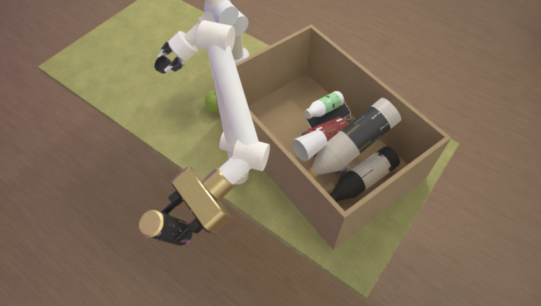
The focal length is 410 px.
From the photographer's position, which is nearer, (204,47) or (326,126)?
(204,47)

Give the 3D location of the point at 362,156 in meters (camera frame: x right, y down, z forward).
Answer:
(0.304, 0.012, 1.352)

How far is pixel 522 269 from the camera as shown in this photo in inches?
74.62

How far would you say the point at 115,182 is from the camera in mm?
2159

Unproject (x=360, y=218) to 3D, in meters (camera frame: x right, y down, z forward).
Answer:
(0.248, 0.181, 1.118)

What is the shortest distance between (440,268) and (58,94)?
235.9 centimetres

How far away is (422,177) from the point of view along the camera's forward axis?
1.26 m

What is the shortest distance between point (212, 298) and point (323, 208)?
0.99 metres

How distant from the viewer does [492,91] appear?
2512 mm

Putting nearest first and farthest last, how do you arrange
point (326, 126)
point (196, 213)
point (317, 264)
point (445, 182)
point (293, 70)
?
point (196, 213), point (317, 264), point (326, 126), point (293, 70), point (445, 182)

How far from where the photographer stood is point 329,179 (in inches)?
51.33

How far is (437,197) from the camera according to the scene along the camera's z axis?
2104mm

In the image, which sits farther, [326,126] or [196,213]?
[326,126]

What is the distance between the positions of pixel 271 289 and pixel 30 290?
1094mm

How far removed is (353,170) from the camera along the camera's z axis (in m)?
1.24

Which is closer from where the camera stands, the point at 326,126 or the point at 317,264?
the point at 317,264

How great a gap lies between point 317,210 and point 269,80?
0.55 meters

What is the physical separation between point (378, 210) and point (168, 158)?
693 mm

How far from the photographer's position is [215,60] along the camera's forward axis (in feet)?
2.68

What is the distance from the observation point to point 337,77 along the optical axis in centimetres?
140.9

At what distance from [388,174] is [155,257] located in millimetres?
1192

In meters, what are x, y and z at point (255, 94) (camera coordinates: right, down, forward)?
(-0.053, -0.210, 1.449)

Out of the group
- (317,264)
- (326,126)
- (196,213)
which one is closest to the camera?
(196,213)
